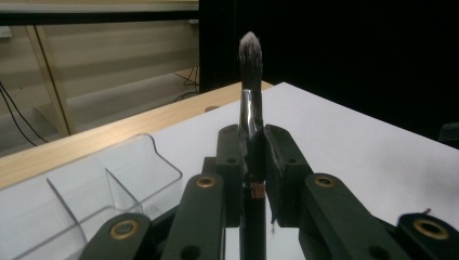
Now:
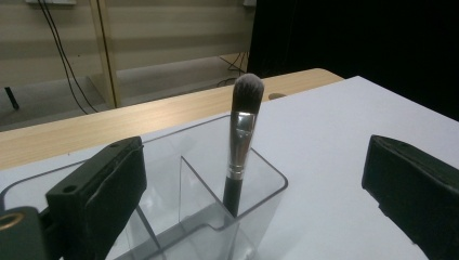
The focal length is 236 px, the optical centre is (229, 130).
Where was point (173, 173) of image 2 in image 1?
[102, 182]
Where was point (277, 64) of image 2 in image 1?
[227, 75]
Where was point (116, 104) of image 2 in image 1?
[70, 132]
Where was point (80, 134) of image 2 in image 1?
[27, 166]
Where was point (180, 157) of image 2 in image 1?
[105, 171]
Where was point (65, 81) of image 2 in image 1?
[8, 116]
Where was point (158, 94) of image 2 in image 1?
[115, 117]
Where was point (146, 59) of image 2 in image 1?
[97, 83]
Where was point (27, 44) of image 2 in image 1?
out of view
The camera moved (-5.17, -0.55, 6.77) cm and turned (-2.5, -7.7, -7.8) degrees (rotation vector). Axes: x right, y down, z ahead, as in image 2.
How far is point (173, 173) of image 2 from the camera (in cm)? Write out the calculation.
In image 1: (102, 182)
Lens distortion: small
Without the rotation = (102, 182) rotated by (2.5, 7.7, 7.8) degrees = (136, 154)
Disparity in x = 136 - 173 = -37 px
Pixels from centre = 136 - 229 = -93 px
Depth = (focal length × move right - pixels from centre × move ahead) / disparity = (236 × (-5.17) - (-93) × 6.77) / (-37) = (-1220.12 - (-629.61)) / (-37) = -590.51 / (-37) = 16.0 cm
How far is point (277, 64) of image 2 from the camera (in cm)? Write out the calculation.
In image 1: (227, 75)
Lens distortion: small
Without the rotation = (227, 75) rotated by (2.5, 7.7, 7.8) degrees = (267, 66)
Disparity in x = 267 - 277 = -10 px
Pixels from centre = 267 - 229 = 38 px
Depth = (focal length × move right - pixels from centre × move ahead) / disparity = (236 × (-5.17) - 38 × 6.77) / (-10) = (-1220.12 - 257.26) / (-10) = -1477.38 / (-10) = 147.7 cm
